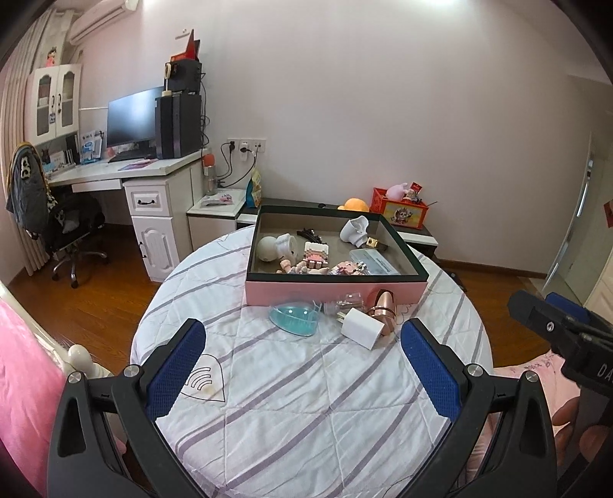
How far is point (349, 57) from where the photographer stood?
1028 millimetres

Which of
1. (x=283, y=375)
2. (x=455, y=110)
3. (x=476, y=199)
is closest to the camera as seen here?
(x=283, y=375)

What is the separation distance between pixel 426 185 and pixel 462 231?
1.786 ft

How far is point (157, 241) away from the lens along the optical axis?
1129mm

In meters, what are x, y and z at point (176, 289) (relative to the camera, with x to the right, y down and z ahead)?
(-0.196, 0.058, 0.332)

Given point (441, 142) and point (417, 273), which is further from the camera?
point (441, 142)

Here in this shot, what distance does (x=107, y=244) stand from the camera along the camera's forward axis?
1.532 meters

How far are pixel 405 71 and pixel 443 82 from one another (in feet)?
0.935

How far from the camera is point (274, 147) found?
1359 mm

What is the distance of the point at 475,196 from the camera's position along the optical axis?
4.664 feet

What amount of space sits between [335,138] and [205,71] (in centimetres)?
95.7

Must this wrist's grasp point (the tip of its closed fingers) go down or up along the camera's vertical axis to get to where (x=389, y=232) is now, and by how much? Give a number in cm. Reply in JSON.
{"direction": "up", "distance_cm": 7.7}

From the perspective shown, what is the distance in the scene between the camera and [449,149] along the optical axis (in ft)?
4.172

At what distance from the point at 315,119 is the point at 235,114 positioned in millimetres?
494

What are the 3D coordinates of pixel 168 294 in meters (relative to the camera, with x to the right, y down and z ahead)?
(-0.206, 0.065, 0.322)

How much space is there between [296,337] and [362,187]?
135.9 cm

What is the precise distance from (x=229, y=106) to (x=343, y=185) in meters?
0.895

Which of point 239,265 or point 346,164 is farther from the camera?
point 346,164

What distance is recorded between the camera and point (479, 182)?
4.458 feet

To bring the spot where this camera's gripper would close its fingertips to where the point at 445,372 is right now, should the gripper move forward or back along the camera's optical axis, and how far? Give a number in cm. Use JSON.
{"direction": "back", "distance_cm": 6.6}

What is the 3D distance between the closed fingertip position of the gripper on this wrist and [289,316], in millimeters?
189

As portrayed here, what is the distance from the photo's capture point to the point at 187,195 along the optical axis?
119.1cm

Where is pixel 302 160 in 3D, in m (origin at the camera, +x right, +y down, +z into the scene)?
(0.013, -0.571, 1.400)

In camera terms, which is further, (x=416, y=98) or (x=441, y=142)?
(x=441, y=142)

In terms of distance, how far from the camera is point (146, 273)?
1.342m

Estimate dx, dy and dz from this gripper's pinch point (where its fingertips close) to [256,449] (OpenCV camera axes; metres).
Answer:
(-0.041, 0.152, 0.031)

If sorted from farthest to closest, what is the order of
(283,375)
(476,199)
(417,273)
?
(476,199) > (417,273) > (283,375)
